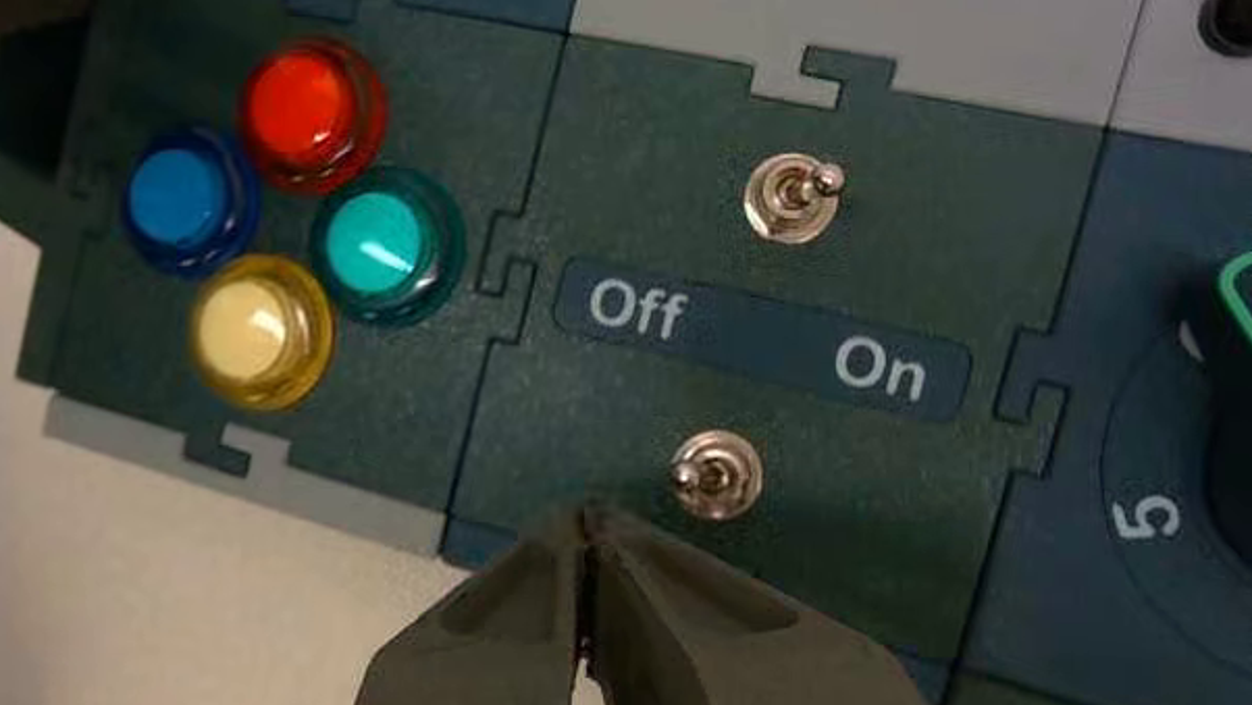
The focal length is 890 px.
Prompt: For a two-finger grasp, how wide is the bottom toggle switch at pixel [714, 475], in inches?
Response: Just about 0.7 inches.

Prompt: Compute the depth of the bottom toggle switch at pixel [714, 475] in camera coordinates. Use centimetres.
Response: Its depth is about 16.9 centimetres.

